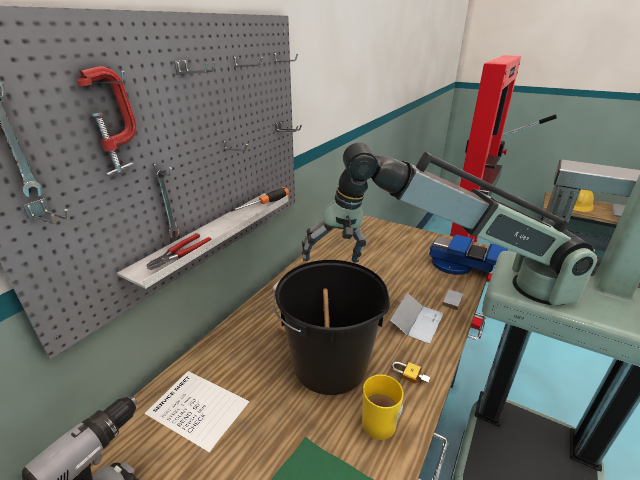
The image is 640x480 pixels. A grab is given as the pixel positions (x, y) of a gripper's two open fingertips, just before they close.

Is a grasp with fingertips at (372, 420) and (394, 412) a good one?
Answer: No

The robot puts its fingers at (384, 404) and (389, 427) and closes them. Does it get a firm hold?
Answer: Yes

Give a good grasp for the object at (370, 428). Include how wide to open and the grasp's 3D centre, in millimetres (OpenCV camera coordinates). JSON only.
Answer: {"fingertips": [[360, 406], [401, 415]], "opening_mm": 90, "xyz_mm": [135, 379, 830]}

